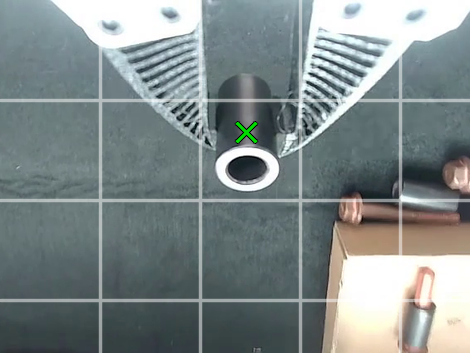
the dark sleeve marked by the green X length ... 1.6in
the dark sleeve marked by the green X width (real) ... 0.7in
